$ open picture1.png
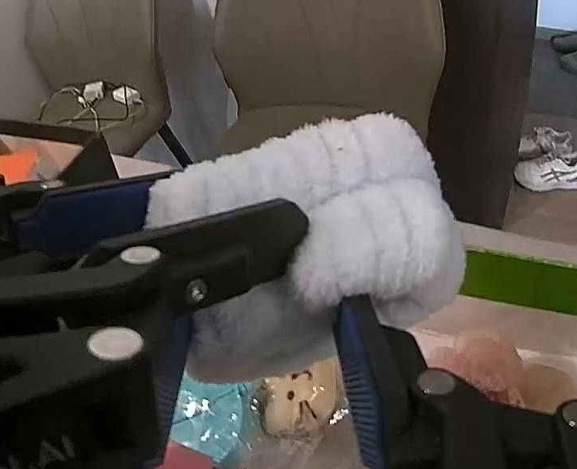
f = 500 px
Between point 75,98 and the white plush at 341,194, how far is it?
117.7 cm

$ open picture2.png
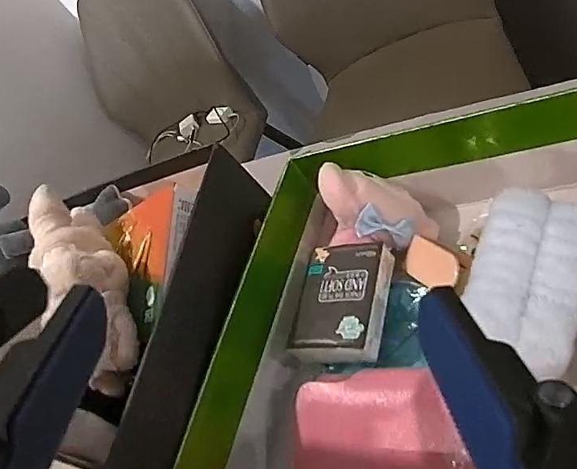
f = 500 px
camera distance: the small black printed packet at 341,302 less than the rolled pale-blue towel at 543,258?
nope

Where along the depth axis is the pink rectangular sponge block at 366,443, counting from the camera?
20.2 cm

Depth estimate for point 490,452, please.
7.8 cm

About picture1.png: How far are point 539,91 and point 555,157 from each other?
57.3 cm

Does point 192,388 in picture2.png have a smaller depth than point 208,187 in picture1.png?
nope

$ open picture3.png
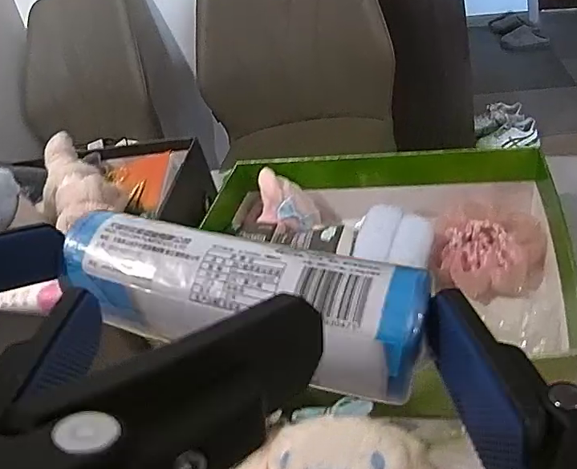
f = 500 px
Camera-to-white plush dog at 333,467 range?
24.7 cm

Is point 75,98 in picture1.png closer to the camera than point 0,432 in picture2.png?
nope

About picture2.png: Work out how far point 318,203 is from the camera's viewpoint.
31.5 cm

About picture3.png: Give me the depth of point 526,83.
186.4 cm

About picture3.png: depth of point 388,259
34.3 cm

